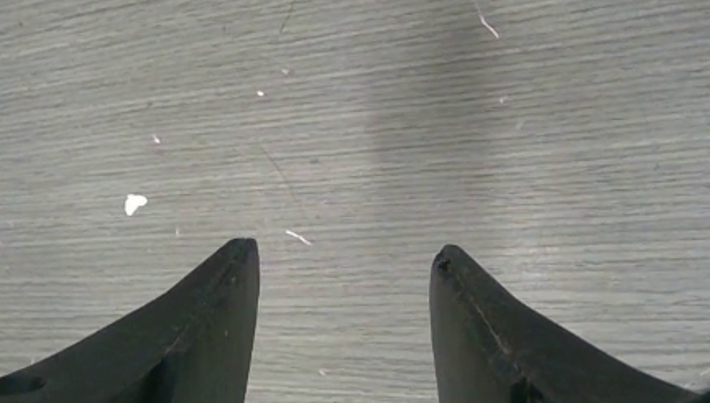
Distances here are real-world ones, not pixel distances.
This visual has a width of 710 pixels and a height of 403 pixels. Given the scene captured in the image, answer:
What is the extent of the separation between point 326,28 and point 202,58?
45mm

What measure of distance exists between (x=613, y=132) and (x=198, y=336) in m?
0.153

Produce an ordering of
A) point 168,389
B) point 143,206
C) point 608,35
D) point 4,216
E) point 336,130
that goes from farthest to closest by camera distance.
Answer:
point 4,216
point 143,206
point 336,130
point 608,35
point 168,389

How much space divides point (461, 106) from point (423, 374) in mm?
94

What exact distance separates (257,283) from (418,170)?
3.75 inches

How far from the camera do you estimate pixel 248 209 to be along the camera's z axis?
25.0 centimetres

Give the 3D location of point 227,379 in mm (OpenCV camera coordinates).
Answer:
(-20, 28, 112)

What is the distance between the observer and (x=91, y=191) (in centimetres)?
26.7

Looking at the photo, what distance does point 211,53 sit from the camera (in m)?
0.237

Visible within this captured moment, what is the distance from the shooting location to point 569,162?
21.3cm

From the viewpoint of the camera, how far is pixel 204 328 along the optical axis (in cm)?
9.6

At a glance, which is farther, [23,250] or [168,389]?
[23,250]

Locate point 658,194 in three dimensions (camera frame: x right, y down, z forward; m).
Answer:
(0.089, -0.002, 0.209)

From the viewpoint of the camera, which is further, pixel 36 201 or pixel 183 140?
pixel 36 201

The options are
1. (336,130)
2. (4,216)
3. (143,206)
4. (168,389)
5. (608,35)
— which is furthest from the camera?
(4,216)

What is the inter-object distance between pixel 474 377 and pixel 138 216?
0.197 m

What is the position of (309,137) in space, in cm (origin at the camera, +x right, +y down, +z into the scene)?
(-1.5, -2.1, 23.5)

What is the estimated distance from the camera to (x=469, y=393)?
0.319 feet

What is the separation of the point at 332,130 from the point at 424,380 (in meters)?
0.092

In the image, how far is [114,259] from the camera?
273mm

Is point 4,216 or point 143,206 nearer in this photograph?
point 143,206

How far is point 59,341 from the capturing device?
293mm

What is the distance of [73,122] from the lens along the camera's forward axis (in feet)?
0.856
